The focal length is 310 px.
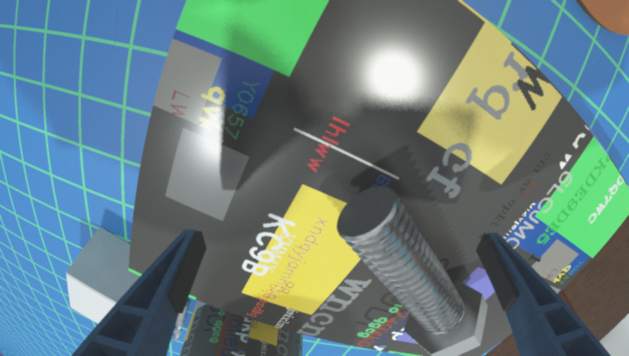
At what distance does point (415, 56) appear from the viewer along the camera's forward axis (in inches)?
2.97

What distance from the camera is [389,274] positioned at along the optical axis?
84 millimetres

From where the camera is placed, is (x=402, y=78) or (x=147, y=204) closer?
(x=402, y=78)

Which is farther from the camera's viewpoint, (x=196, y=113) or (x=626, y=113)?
(x=626, y=113)

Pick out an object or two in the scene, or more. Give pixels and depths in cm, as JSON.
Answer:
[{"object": "bolt", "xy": [412, 273], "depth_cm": 8.3}, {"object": "cube", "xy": [99, 275], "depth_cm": 12.4}, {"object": "book", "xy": [348, 125], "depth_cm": 8.6}]

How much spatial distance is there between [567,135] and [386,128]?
0.073 meters

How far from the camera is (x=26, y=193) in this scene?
0.136 meters

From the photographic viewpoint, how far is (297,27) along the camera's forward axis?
7.2 centimetres

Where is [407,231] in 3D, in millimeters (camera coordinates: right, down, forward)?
(25, 14, 79)

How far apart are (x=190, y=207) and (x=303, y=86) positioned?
0.058 meters

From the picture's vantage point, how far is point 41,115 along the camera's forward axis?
111 mm

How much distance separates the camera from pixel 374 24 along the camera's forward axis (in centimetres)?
7.1

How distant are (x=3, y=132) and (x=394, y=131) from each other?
21.3cm

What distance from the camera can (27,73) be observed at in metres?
0.099

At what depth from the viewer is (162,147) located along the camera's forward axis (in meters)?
0.090

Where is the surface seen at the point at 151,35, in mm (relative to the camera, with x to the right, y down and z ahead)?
(-63, -55, 97)

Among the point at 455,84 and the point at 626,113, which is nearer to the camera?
the point at 455,84

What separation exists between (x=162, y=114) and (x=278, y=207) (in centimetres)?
4.8
